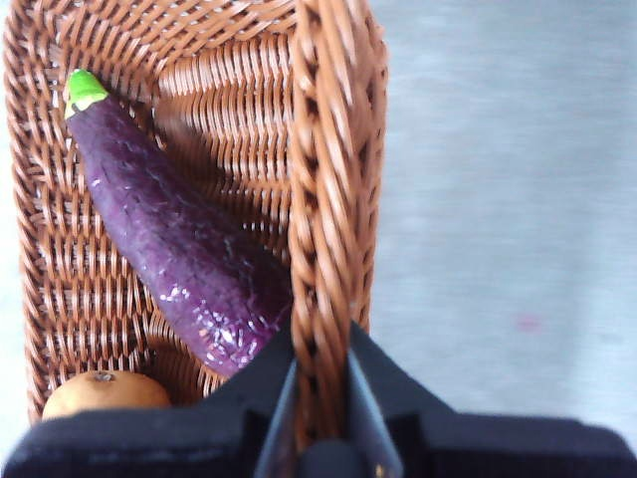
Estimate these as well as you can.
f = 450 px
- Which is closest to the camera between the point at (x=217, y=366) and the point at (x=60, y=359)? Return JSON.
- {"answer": "point at (x=217, y=366)"}
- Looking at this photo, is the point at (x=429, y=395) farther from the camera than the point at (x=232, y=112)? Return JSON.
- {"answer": false}
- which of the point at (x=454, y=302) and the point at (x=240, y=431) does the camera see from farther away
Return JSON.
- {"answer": "point at (x=454, y=302)"}
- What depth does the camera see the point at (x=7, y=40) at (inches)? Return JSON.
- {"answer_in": 7.7}
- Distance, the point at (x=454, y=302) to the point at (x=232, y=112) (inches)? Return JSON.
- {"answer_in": 6.3}
